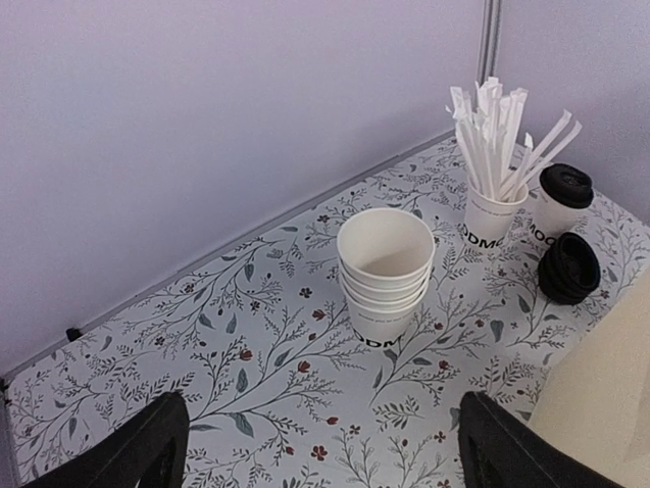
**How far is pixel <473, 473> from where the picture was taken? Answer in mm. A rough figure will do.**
The photo places pixel <473, 473> at a depth of 79 mm.

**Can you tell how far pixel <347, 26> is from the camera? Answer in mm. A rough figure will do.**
The estimated depth of pixel <347, 26> from the camera is 455 mm.

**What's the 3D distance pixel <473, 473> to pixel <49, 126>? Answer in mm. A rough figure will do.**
The segment joining pixel <473, 473> and pixel <49, 126> has a length of 458 mm.

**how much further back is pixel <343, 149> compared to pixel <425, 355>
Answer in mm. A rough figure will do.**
Along the optical axis, pixel <343, 149> is offset behind pixel <425, 355> by 214 mm.

